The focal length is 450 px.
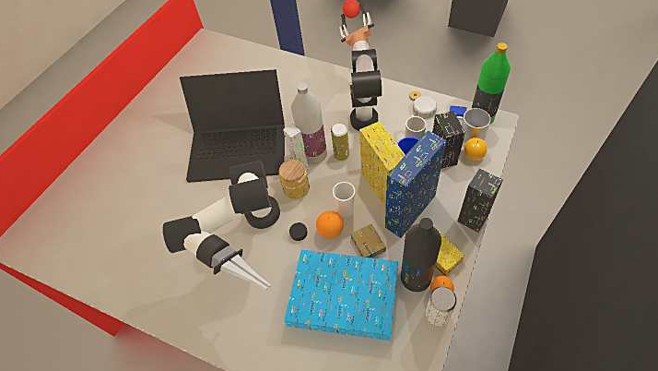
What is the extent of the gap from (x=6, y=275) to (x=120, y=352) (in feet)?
2.515

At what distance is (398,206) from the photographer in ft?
3.979

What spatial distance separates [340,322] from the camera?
3.840 feet

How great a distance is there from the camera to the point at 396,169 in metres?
1.148

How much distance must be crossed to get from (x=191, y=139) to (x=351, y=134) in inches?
22.16

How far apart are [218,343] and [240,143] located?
0.667m

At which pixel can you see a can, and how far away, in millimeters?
[440,305], 1097 millimeters

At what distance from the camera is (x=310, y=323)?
117.7 centimetres

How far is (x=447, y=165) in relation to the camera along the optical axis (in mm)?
1464

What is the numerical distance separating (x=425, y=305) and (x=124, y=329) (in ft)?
5.037

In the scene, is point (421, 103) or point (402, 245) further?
point (421, 103)

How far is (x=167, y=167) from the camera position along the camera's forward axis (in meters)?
1.568

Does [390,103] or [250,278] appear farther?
[390,103]

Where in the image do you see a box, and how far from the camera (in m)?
[368,242], 1.316 m

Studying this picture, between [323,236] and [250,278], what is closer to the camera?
[250,278]

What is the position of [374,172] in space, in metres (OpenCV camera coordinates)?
(0.137, -0.040, 1.350)

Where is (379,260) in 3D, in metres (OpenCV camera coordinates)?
(0.140, 0.208, 1.256)

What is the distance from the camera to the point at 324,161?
1.526 m

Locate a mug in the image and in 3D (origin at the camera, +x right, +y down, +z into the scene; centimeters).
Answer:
(475, 120), at (50.9, -22.5, 153.3)

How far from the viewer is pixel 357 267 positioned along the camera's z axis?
4.104ft
